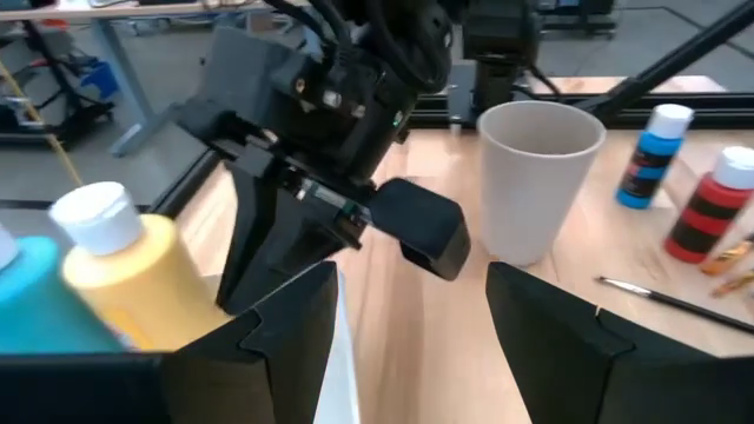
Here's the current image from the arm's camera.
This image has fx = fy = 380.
Prompt: Would nudging the blue bottle at (661, 140) rightward in the camera's view give it more room from the yellow paint bottle at (130, 269)?
Response: yes

Prompt: In Hebrew reading order, which of the white cap at (96, 213) or the blue bottle at (661, 140) would be read first?
Response: the blue bottle

Prompt: In a depth map where nearer surfaces are rendered brighter, which of the blue bottle at (661, 140) or the yellow paint bottle at (130, 269) would appear brighter?
Response: the yellow paint bottle

Prompt: Would a gripper entering from the right border of the photo reach the yellow paint bottle at (130, 269) sooner than one entering from the left border?
Response: no

Prompt: A list sorted from nearest to farthest from the camera puts the blue bottle at (661, 140) before the yellow paint bottle at (130, 269). Is that order correct or wrong?
Response: wrong

